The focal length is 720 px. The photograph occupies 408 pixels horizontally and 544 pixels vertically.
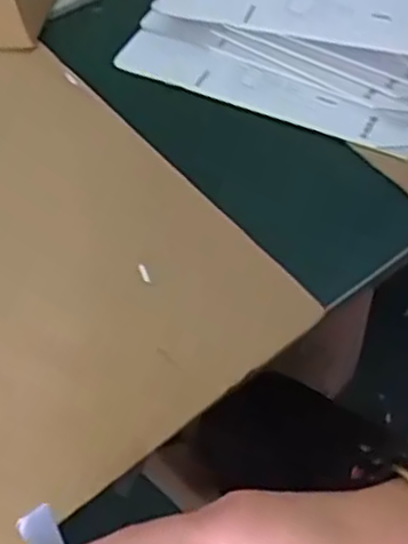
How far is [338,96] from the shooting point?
22.71 inches

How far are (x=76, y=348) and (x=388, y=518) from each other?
0.234 metres

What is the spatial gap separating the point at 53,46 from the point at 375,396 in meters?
0.791

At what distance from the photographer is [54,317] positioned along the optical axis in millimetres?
491

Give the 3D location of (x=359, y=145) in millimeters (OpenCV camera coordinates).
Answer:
(121, -98, 562)

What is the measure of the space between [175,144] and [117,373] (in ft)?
0.727

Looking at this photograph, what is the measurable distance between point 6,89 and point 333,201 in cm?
29.4

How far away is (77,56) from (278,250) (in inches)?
9.68

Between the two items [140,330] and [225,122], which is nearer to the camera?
[140,330]

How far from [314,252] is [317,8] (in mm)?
192

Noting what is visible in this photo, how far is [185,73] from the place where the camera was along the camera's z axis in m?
0.618

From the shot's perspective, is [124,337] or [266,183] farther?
[266,183]

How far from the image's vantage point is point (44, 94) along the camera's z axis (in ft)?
2.038

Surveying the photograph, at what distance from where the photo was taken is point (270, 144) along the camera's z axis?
0.586 m

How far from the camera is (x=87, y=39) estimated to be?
64.7 cm

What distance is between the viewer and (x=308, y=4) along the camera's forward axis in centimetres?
57.9

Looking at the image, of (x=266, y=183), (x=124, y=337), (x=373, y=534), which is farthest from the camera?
(x=266, y=183)

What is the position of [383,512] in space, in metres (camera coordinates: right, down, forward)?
(0.076, 0.102, 0.304)

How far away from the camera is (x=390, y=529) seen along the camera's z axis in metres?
0.294

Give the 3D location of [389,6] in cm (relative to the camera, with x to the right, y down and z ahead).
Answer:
(14.2, -20.3, 55.8)

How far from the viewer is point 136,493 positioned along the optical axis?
17.49 inches

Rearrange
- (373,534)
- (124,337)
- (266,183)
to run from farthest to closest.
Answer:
1. (266,183)
2. (124,337)
3. (373,534)
